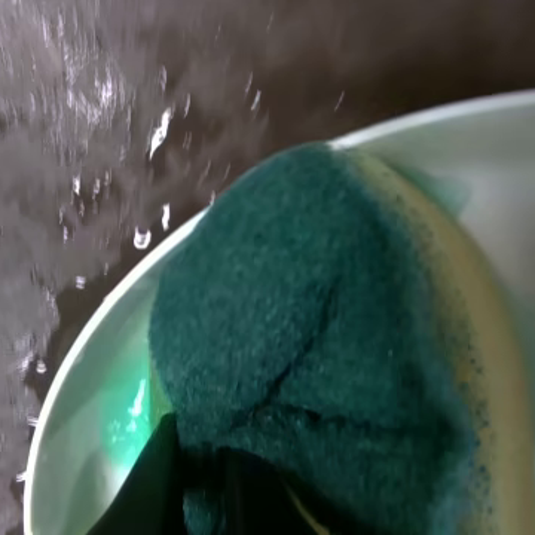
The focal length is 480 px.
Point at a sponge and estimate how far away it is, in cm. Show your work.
Pixel: (314, 349)
Endpoints: (174, 408), (461, 311)
Size in the image = √((461 − 174)² + (408 − 311)²) = 303 px
True size ≈ 5.2 cm
Distance = focal length × true size / size in the image = 480 × 5.2 / 303 = 8.2 cm
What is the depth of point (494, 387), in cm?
8.7
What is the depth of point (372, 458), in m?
0.077
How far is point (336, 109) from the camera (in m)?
0.086
